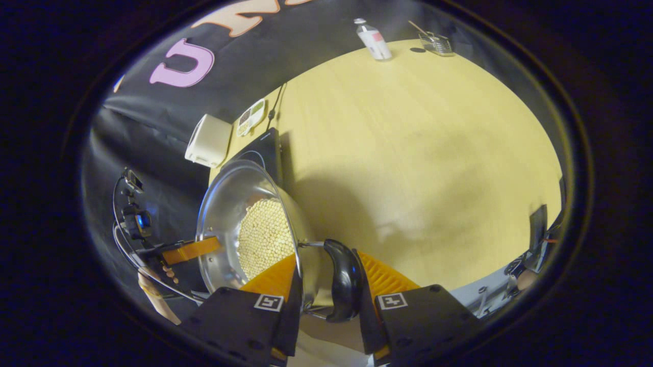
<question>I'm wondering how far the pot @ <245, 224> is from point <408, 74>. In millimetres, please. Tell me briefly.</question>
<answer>Best guess: 527 millimetres.</answer>
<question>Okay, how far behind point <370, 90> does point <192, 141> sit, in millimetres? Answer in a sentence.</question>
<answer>Point <192, 141> is farther by 141 millimetres.</answer>
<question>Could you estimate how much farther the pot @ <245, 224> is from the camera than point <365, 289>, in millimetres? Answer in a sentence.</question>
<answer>It's 168 millimetres farther away.</answer>
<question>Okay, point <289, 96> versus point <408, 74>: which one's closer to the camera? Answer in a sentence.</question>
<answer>Pretty sure it's point <408, 74>.</answer>
